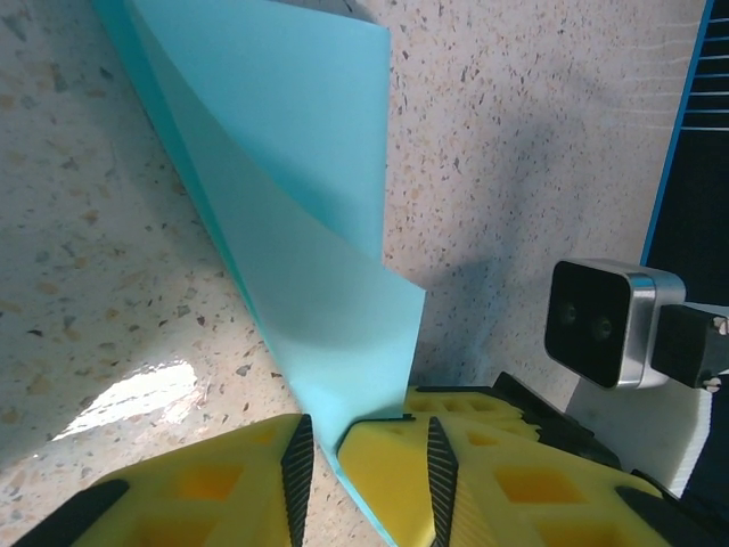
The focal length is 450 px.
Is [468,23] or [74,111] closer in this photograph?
[74,111]

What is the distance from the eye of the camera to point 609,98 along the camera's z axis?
0.285 meters

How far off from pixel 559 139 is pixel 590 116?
0.046 m

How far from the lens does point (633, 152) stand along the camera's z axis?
1.168ft

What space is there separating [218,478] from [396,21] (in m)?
0.129

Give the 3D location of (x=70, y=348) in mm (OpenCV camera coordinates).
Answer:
(-59, 15, 89)

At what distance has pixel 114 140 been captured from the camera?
0.086 metres

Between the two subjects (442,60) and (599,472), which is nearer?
(599,472)

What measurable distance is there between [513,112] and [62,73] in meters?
0.173

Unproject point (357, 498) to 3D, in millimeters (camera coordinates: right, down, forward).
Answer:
(-3, 79, 154)

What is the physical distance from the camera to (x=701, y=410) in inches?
5.67

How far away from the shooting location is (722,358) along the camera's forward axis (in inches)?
5.53

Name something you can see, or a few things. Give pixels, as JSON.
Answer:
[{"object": "paper", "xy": [296, 194]}]

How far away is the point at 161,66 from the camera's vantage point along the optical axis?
86 mm

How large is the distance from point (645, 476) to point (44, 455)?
0.572ft

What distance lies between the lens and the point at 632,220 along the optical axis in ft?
1.333

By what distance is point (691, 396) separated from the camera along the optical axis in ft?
0.478

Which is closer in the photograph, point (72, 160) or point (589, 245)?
point (72, 160)
